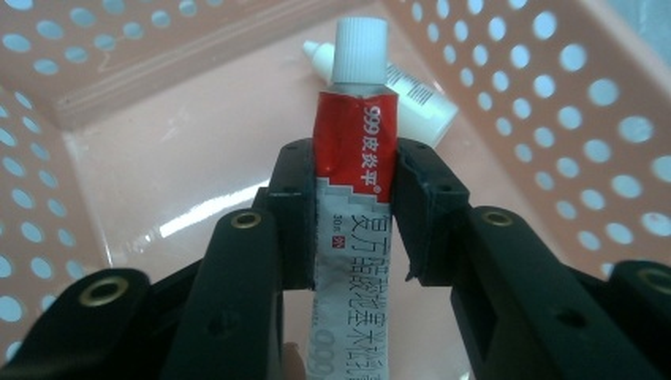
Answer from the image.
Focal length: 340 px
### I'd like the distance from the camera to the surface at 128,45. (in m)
About 0.18 metres.

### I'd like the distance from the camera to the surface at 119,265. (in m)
About 0.16 metres.

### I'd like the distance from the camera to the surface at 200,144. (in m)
About 0.18 metres.

